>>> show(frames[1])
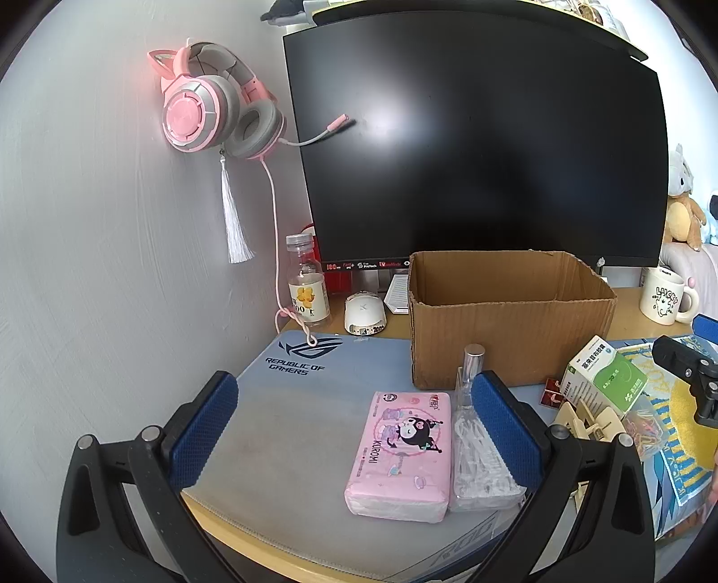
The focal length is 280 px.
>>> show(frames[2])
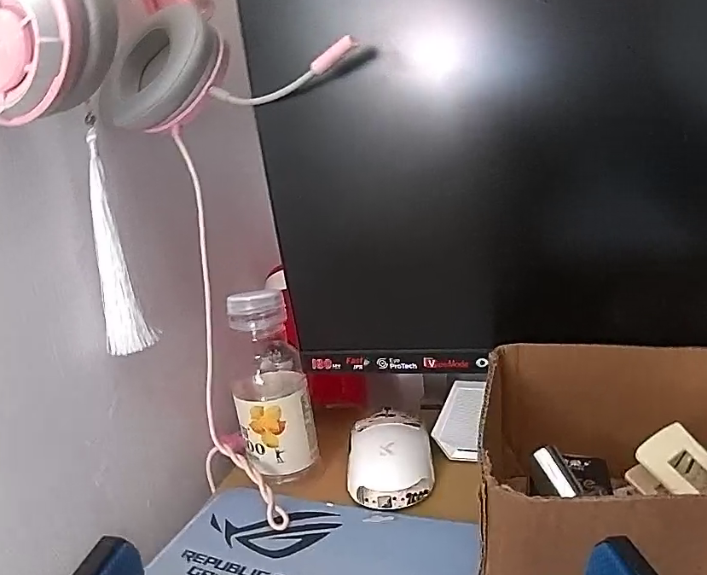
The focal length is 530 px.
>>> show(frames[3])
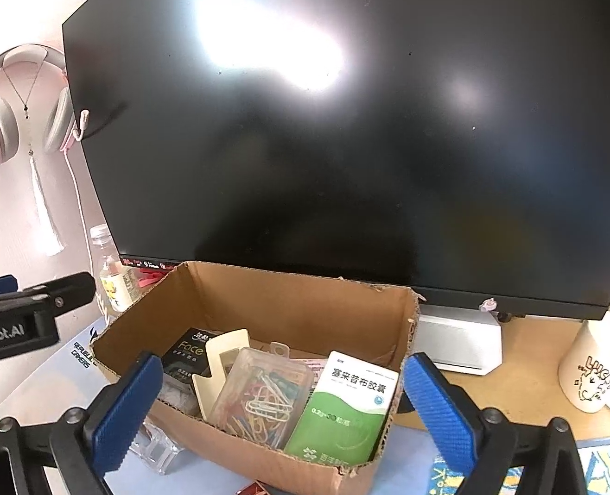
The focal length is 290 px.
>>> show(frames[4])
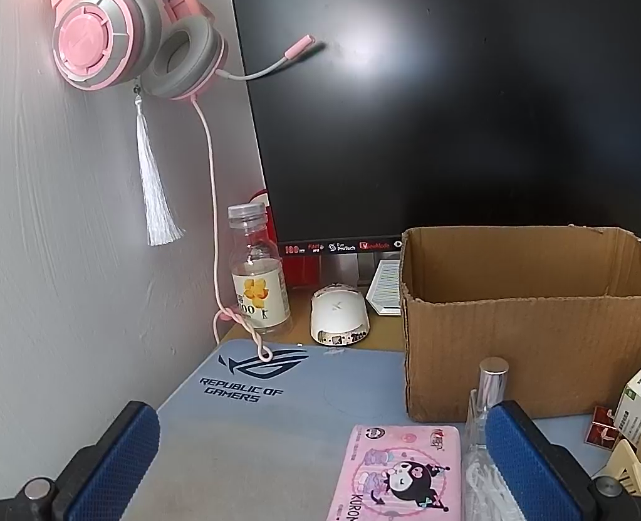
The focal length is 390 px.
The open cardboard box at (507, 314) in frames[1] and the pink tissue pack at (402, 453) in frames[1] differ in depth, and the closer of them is the pink tissue pack.
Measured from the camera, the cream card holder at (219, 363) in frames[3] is 8 inches away.
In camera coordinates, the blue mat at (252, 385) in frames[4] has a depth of 14 inches.
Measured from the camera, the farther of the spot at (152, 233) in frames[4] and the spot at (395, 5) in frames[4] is the spot at (152, 233) in frames[4].
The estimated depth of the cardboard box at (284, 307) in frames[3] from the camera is 11 inches.
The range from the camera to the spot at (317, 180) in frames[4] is 15 inches.
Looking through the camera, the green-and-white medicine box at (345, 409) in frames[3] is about 6 inches away.
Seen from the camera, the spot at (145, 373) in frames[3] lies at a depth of 3 inches.
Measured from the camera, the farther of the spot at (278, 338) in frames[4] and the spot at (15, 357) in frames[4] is the spot at (278, 338) in frames[4].
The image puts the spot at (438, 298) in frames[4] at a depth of 15 inches.
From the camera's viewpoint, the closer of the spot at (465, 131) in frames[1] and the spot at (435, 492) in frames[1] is the spot at (435, 492) in frames[1].
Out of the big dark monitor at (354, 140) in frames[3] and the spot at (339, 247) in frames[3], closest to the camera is the big dark monitor at (354, 140) in frames[3].
